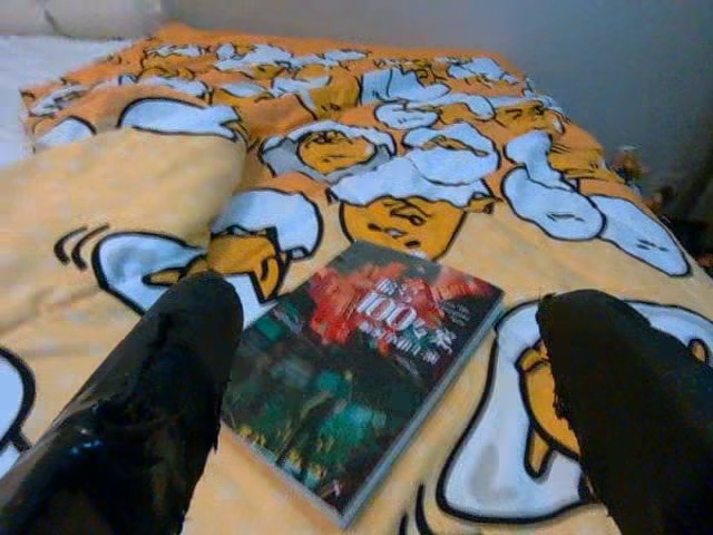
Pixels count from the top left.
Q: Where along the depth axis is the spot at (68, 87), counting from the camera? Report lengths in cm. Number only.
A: 65.9
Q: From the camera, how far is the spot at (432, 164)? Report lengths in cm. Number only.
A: 55.8
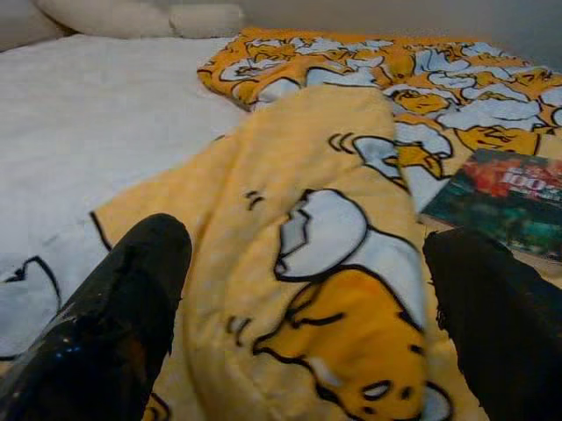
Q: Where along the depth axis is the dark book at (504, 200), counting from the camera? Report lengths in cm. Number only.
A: 41.4
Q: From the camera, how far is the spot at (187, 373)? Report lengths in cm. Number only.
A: 34.2
